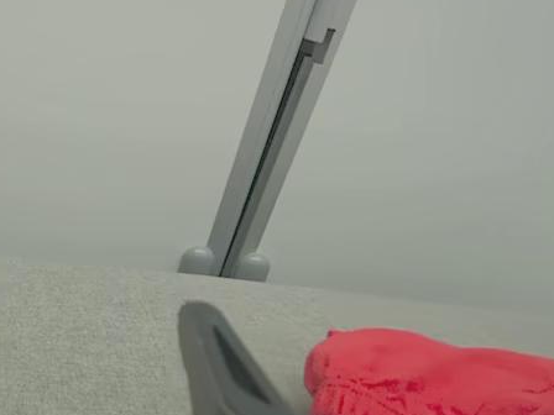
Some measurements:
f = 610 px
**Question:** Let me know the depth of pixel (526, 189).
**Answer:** about 84.2 centimetres

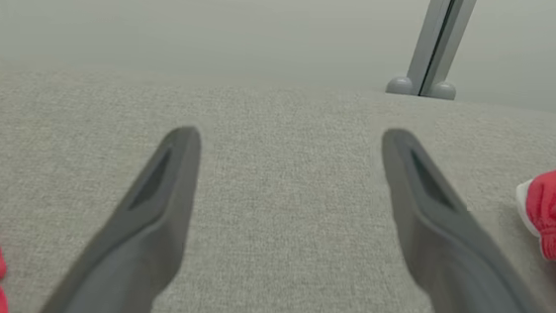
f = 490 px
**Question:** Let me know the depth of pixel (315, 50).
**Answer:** about 71.2 centimetres

